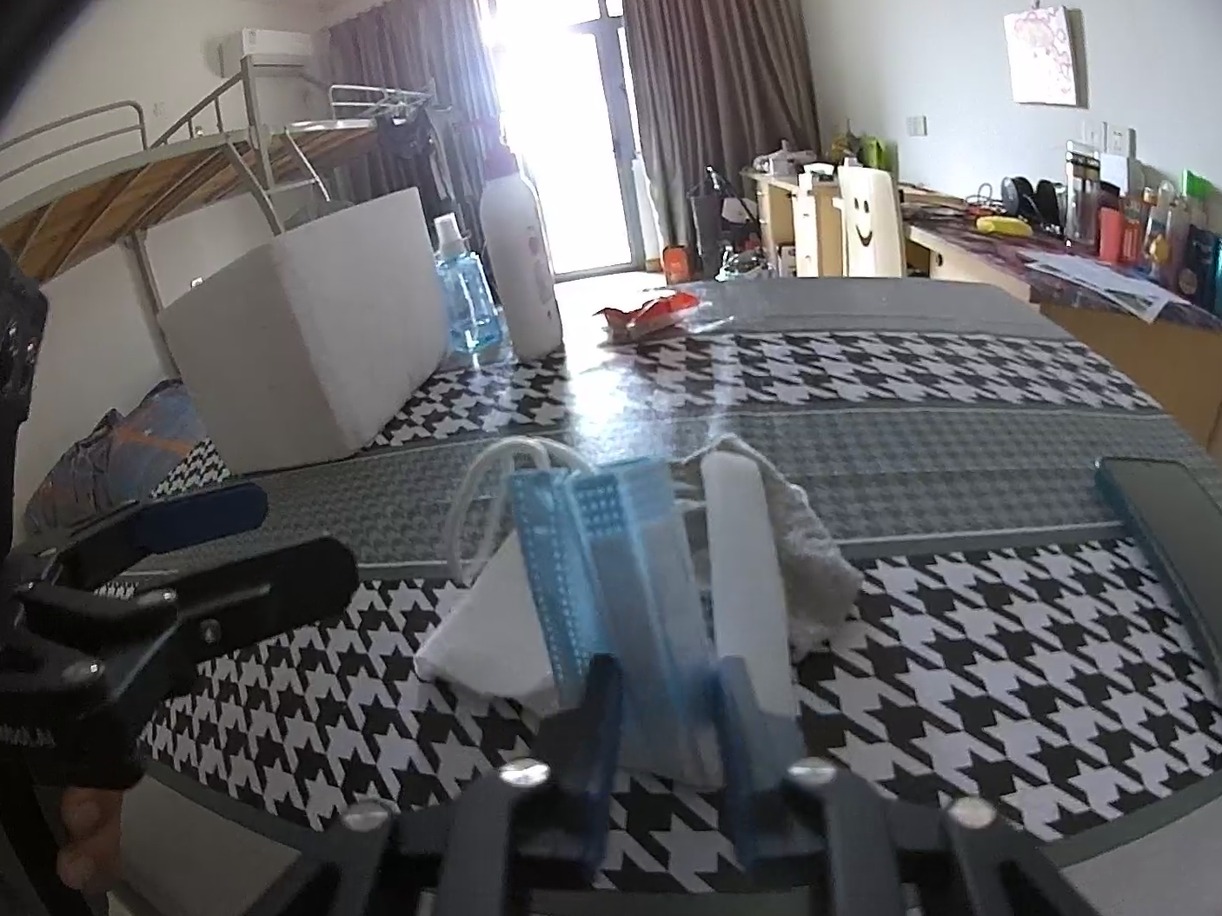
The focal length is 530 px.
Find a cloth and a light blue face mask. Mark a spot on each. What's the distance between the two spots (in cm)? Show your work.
Cloth: pixel (740, 113), depth ≈ 269.3 cm
Light blue face mask: pixel (604, 544), depth ≈ 10.4 cm
Gap in the image plane ≈ 284.7 cm
Depth gap = 269.3 - 10.4 = 258.9 cm
Straight-line distance = √(gap in the image plane² + depth gap²) = √(284.7² + 258.9²) = 384.8 cm
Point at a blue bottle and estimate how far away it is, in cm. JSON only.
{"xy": [474, 321], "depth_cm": 42.5}
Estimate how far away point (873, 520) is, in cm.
20.5
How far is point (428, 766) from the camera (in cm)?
14.4
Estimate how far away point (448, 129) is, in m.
2.51
